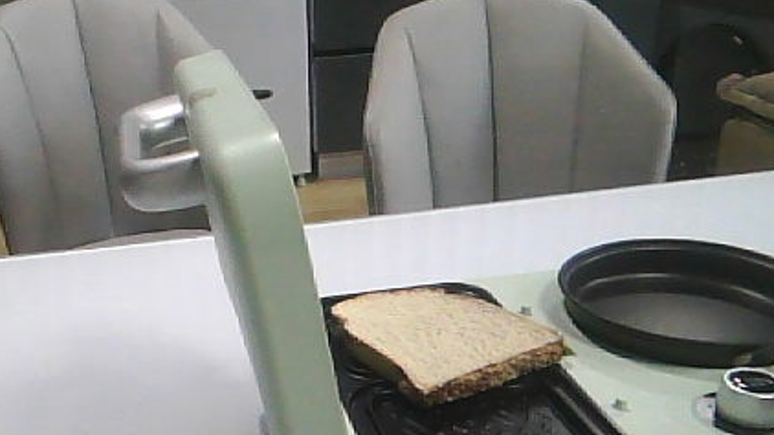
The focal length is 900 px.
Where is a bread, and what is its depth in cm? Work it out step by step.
Position in the image: (444, 344)
Edge pixels: (354, 354), (552, 331)
Apparent span = sqrt((552 - 354)**2 + (354 - 331)**2) = 199 px
Physical span ~ 12.1 cm
Distance = focal length * physical span / apparent span = 900 * 12.1 / 199 = 54.7 cm
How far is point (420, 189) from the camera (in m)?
1.394
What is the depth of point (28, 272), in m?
0.871
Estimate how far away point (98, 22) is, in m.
1.678
